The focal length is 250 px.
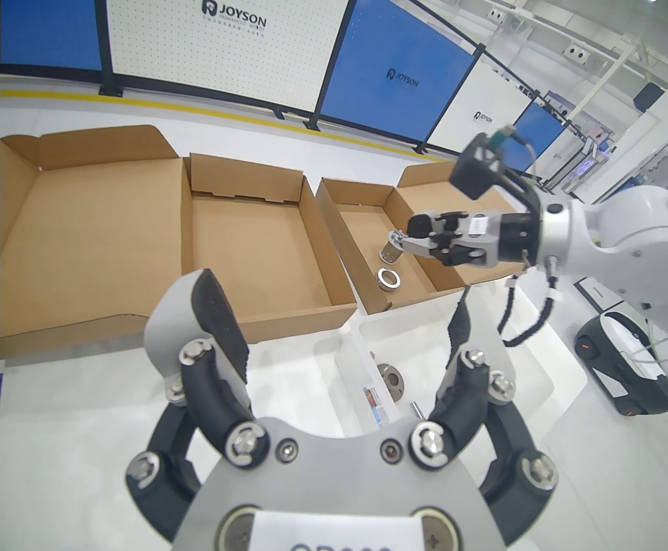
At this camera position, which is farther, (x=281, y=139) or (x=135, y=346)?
(x=281, y=139)

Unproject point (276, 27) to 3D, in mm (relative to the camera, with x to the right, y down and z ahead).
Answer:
(-320, -1406, 1324)

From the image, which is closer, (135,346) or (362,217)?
(135,346)

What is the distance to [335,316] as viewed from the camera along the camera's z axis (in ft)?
1.177

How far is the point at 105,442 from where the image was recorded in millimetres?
229

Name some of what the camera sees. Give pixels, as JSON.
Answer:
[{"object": "metal ring", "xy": [390, 278]}]

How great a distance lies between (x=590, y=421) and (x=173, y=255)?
1872mm

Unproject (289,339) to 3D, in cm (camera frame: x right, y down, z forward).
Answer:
(-6.2, 9.3, 36.4)

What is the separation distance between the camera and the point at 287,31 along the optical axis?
135.8 cm

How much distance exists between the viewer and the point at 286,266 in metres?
0.433

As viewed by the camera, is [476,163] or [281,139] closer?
[476,163]

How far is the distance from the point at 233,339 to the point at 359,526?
79 mm

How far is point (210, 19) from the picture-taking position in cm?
118.4

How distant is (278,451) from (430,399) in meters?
0.396

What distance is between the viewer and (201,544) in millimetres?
45

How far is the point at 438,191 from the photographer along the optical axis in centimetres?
63.8

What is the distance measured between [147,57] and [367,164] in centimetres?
141.9

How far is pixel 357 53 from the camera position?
1.567 meters
